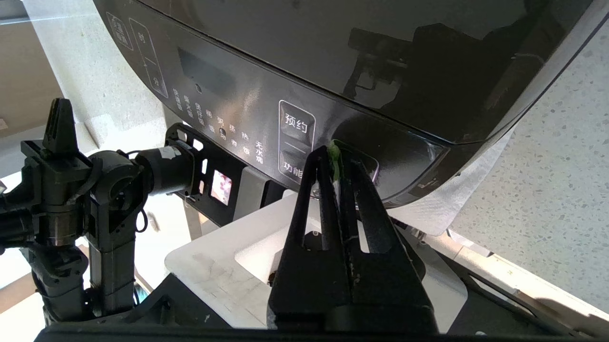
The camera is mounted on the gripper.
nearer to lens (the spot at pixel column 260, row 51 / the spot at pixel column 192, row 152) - The spot at pixel column 260, row 51
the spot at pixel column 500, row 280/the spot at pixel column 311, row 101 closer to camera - The spot at pixel column 311, row 101
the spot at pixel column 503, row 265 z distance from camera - 324 millimetres
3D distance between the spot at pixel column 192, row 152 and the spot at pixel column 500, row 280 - 508 millimetres
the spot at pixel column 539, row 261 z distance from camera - 296 millimetres
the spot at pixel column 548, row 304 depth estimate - 314 millimetres
